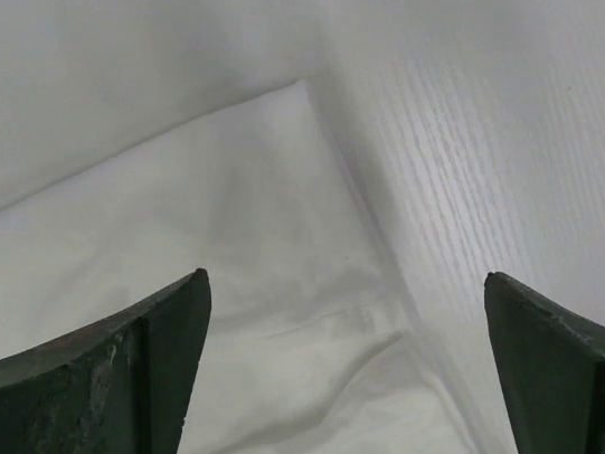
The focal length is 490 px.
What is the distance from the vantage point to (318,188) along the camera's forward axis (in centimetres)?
21.6

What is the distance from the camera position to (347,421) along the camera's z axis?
239mm

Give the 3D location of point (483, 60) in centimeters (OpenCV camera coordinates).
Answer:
(7.9, -7.2, 20.0)

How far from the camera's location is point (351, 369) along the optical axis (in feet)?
0.766

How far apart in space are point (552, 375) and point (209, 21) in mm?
183

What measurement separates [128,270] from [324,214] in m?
0.092

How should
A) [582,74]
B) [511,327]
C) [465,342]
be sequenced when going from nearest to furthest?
[511,327] → [582,74] → [465,342]

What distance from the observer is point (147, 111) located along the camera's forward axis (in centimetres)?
21.4

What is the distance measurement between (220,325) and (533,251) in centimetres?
15.1

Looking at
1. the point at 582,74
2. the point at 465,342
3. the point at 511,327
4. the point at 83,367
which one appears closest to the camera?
the point at 83,367

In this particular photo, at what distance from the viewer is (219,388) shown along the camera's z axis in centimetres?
23.9

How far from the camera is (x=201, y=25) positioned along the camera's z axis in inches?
8.07

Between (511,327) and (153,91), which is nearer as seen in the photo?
(511,327)

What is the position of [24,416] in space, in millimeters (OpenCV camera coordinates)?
(-37, 25, 70)

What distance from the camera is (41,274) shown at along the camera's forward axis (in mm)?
232

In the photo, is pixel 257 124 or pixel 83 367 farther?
pixel 257 124

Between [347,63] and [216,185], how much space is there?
0.078m

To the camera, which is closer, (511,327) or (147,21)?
(511,327)

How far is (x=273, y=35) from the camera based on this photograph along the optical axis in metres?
0.204

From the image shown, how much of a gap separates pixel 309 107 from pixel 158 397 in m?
0.136

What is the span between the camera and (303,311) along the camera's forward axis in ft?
0.750

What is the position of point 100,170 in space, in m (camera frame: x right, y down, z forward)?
(-0.087, -0.025, 0.220)

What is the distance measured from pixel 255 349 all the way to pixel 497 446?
13.3 centimetres
